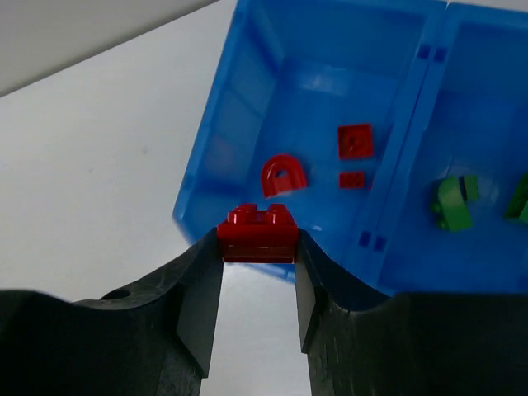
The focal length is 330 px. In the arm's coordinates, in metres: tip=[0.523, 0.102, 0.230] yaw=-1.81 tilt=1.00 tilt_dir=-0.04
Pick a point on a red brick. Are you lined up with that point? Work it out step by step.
Red brick: at (257, 233)
Where the gripper would land, going straight down: (258, 237)
Gap right in the picture ≈ 0.007 m
Gap up in the picture ≈ 0.002 m
Picture right, in the arm's axes = (cos(yaw), sin(yaw)) = (cos(-1.81), sin(-1.81)) = (-0.237, -0.972)
Picture up, in the arm's axes = (-sin(yaw), cos(yaw)) = (0.972, -0.237)
Move = gap right × picture right + gap up × picture up = 0.007 × (-0.237, -0.972) + 0.002 × (0.972, -0.237) = (0.000, -0.007) m
New position = tip + move = (0.523, 0.102) + (0.000, -0.007) = (0.523, 0.095) m
Length of the move = √(0.000² + (-0.007)²) = 0.007 m
Lined up (within 0.02 m)? 0.007 < 0.02, so yes
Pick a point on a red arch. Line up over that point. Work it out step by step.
Red arch: at (283, 175)
Where the gripper would land, going straight down: (258, 237)
Gap right in the picture ≈ -0.036 m, ignoring height (the point only appears right of the landing spot because of the viewpoint)
Gap up in the picture ≈ 0.059 m
Picture right, in the arm's axes = (cos(yaw), sin(yaw)) = (cos(-1.81), sin(-1.81)) = (-0.237, -0.972)
Picture up, in the arm's axes = (-sin(yaw), cos(yaw)) = (0.972, -0.237)
Move = gap right × picture right + gap up × picture up = -0.036 × (-0.237, -0.972) + 0.059 × (0.972, -0.237) = (0.066, 0.021) m
New position = tip + move = (0.523, 0.102) + (0.066, 0.021) = (0.589, 0.123) m
Length of the move = √(0.066² + 0.021²) = 0.069 m
Lined up already (within 0.02 m)? 0.069 ≥ 0.02, so no
